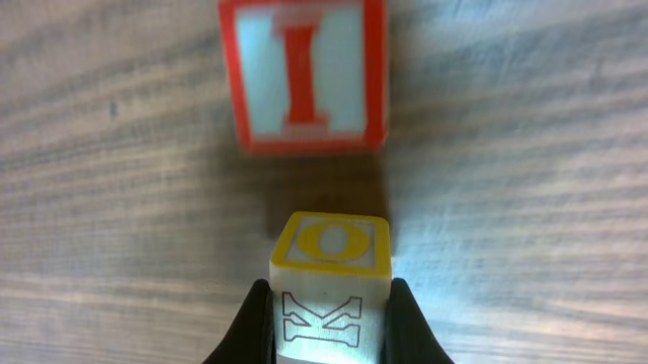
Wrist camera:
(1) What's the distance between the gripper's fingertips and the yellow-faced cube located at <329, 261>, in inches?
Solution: 0.9
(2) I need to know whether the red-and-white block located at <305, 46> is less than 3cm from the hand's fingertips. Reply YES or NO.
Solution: NO
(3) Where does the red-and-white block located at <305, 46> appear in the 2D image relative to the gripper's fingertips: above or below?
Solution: above
